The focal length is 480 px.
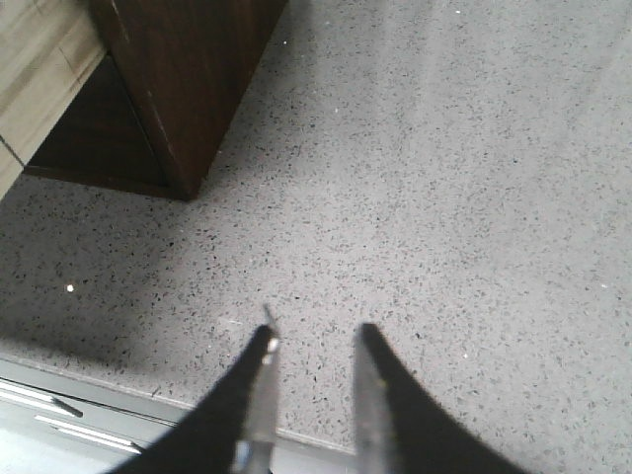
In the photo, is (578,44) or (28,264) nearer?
(28,264)

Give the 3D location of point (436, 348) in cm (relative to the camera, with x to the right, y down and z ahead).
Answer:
(6.5, 6.7, 26.7)

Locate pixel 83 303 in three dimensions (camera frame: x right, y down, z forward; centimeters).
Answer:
(-14.0, 4.6, 29.0)

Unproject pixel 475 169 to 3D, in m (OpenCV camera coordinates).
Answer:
(0.108, -0.040, 0.337)

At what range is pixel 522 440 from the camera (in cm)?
24.0

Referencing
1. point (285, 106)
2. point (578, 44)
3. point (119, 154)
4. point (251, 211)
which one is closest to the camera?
point (119, 154)

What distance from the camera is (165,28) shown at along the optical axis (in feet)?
0.821

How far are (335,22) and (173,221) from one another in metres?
0.246

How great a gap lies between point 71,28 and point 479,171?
0.839 ft

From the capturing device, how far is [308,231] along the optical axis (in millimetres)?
313

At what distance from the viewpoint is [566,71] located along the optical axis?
0.391 m

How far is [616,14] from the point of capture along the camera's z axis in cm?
43.3

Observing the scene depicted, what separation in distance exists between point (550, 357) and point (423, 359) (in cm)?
6.8

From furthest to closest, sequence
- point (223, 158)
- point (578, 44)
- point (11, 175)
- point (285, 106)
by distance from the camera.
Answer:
point (578, 44)
point (285, 106)
point (223, 158)
point (11, 175)

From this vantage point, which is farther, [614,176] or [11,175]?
[614,176]

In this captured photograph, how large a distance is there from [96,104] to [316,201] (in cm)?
14.3

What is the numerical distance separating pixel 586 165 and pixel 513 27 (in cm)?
16.3

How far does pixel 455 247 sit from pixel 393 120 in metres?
0.118

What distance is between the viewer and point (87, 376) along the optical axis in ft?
0.871

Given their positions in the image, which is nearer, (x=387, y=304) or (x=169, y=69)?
(x=169, y=69)

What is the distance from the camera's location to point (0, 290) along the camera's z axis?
29.6 cm

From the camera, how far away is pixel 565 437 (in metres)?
0.239

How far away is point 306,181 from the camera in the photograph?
1.106ft
